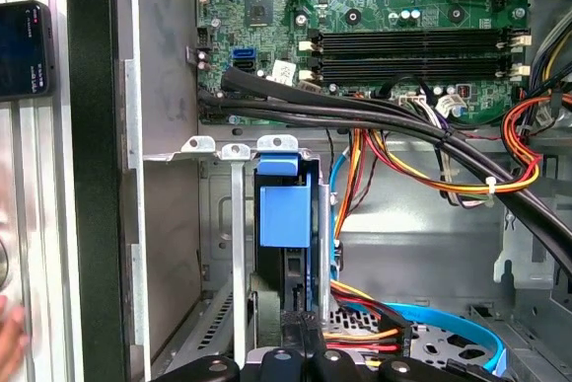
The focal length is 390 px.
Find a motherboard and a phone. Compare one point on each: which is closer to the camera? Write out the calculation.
Motherboard: pixel (331, 13), depth ≈ 29.3 cm
Phone: pixel (7, 38), depth ≈ 32.7 cm
Compare the depths: 29.3 < 32.7
Closer to the camera: motherboard
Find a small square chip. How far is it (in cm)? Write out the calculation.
Location: (259, 6)
Edges: (245, 11), (272, 11)
Apparent span = 272 − 245 = 27 px
Real span ≈ 2.1 cm
Distance = focal length × real span ÷ apparent span = 390 × 2.1 ÷ 27 = 30.3 cm
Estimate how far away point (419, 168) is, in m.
0.311
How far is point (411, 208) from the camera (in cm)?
31.6
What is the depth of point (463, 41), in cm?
28.1
